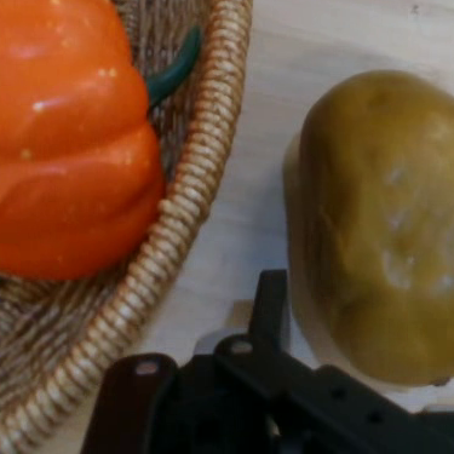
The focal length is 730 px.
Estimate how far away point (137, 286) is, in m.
0.164
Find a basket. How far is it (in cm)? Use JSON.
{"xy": [16, 348], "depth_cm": 22.4}
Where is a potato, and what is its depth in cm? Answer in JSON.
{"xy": [409, 194], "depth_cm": 19.6}
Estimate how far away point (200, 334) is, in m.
0.237
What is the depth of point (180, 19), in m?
0.255
